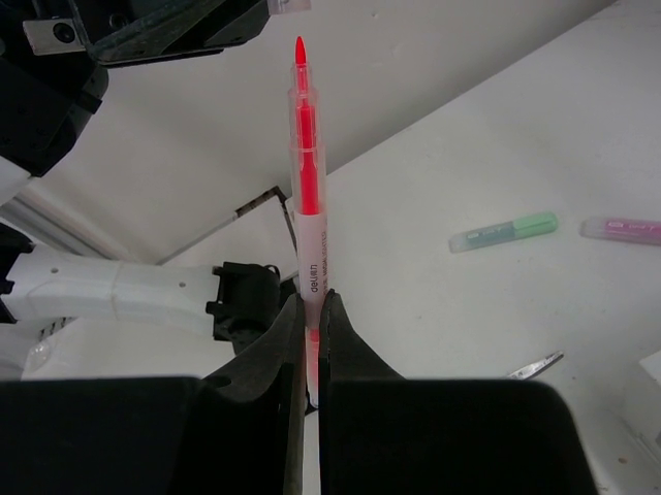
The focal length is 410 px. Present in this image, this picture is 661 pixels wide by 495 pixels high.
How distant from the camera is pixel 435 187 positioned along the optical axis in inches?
22.80

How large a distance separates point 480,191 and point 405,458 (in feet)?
1.810

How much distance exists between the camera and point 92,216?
699 mm

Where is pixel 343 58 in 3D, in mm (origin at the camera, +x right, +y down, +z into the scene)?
(17, -295, 623)

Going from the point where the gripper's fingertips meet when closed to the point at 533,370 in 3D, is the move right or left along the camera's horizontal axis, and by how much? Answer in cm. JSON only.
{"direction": "right", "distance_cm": 19.8}

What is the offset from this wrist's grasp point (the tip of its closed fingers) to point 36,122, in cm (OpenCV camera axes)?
(-16.2, -9.1, 7.8)

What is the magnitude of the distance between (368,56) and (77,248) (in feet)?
1.889

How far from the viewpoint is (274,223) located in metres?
0.695

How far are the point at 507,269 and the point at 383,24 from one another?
0.406 m

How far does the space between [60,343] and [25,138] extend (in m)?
0.708

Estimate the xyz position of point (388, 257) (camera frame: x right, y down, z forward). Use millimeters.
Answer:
(75, 9, 548)

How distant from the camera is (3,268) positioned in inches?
14.97

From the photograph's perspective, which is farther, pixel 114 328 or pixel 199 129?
pixel 114 328

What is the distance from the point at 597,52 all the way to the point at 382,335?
51.5 centimetres

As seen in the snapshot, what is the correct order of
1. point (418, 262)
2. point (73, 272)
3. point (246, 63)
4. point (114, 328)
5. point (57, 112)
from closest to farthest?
point (57, 112), point (73, 272), point (418, 262), point (246, 63), point (114, 328)

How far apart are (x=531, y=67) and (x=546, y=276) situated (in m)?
0.377

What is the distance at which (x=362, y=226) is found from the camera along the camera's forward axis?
60.1 centimetres

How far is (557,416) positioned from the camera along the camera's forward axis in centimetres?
3.2

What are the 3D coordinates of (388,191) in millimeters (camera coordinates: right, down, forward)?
(85, -89, 618)

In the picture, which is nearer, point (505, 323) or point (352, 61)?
point (505, 323)

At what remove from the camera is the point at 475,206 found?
0.528 meters

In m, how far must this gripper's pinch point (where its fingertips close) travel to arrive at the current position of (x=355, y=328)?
0.369

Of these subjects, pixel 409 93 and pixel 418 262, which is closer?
pixel 418 262

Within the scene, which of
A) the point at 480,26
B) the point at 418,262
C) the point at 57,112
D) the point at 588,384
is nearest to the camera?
the point at 57,112

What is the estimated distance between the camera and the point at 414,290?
19.68 inches

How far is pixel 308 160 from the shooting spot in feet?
0.362

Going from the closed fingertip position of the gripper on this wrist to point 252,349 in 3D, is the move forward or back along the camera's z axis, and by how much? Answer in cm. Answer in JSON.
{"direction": "back", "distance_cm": 5.6}
